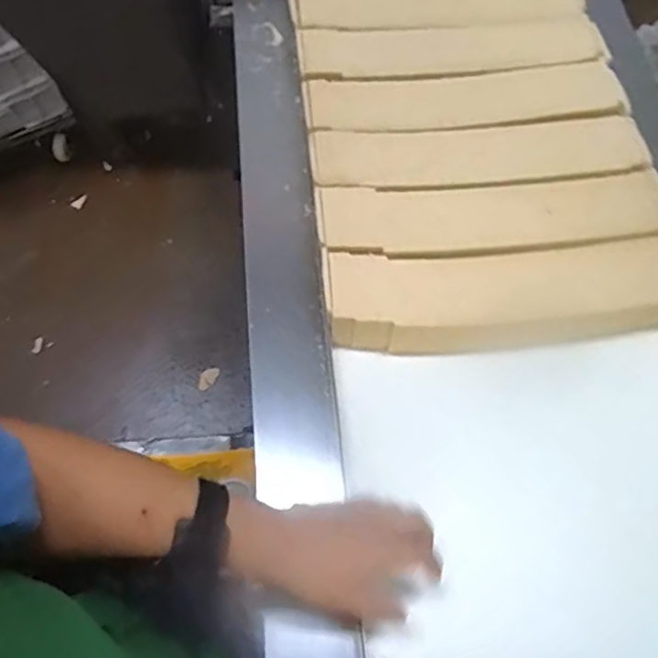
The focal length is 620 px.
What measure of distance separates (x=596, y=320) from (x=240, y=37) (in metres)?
0.574

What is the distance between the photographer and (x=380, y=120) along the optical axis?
2.340 ft

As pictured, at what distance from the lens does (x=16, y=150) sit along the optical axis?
1702 mm

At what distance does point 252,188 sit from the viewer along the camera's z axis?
71.5 centimetres

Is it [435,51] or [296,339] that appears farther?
[435,51]

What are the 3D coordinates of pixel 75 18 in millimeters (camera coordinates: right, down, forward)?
(-579, -706, 1438)

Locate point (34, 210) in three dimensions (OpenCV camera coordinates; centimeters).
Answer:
(-83.5, -33.3, 175.8)

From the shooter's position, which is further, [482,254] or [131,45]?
[131,45]

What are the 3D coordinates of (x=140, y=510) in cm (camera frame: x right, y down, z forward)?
(-11.9, 11.4, 38.5)

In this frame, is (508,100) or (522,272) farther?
(508,100)

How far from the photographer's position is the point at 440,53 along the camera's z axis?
2.532 feet

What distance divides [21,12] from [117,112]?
0.364 m

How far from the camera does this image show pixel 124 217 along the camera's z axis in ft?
5.824

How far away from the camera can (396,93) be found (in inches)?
29.02

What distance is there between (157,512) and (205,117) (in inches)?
61.01

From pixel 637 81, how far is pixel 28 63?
4.359 ft

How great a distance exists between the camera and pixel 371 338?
626mm

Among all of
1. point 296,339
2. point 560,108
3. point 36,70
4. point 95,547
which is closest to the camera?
point 95,547

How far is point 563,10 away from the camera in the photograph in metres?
0.818

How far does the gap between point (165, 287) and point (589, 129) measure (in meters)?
1.244

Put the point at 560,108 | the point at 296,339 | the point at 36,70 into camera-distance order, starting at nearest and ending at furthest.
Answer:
the point at 296,339
the point at 560,108
the point at 36,70

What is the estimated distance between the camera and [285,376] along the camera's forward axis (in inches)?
24.43

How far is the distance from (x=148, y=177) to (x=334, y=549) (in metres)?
1.581
